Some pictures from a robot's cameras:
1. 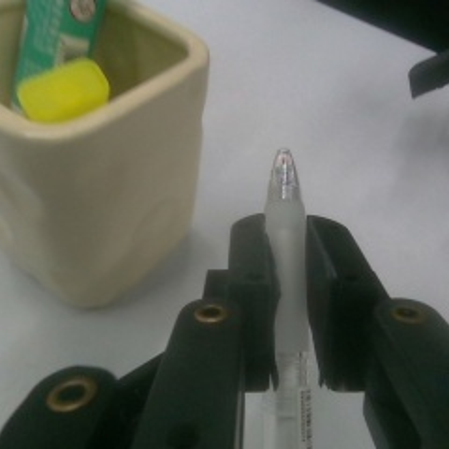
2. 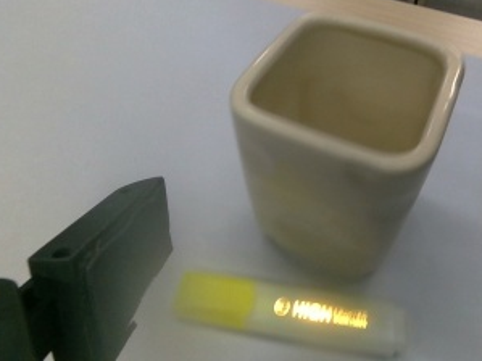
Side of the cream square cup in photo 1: left.
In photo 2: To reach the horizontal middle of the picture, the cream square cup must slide left.
